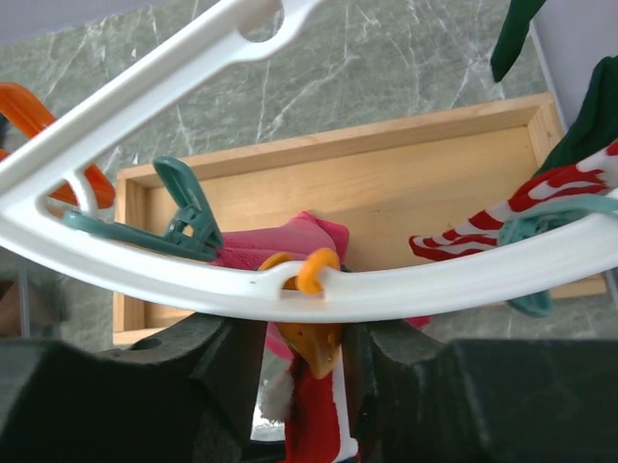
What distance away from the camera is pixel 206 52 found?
3.42 inches

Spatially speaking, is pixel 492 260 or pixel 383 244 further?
pixel 383 244

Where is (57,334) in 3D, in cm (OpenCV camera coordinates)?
(-37.7, 15.3, 54.6)

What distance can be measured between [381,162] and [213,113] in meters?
0.269

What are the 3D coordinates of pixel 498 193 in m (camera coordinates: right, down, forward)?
(0.230, -0.046, 0.477)

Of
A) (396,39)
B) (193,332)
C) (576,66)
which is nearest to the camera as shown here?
(193,332)

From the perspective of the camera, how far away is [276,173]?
0.534 m

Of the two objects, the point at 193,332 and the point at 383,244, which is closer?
the point at 193,332

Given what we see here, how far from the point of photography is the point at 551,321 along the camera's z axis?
1.448 feet

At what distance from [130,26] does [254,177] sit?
0.375 metres

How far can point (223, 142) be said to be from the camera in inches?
22.30

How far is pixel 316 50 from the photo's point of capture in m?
0.573

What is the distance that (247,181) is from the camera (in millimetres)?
539

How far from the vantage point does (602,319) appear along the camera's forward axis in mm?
433

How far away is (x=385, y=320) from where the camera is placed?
0.093 metres

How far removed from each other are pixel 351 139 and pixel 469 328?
0.274 meters

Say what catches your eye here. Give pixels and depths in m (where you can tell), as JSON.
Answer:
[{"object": "orange clip", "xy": [319, 342], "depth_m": 0.119}, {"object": "teal clip", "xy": [188, 217]}, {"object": "red-and-white striped sock", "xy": [314, 424], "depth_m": 0.147}]

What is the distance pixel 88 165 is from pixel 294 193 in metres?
0.427
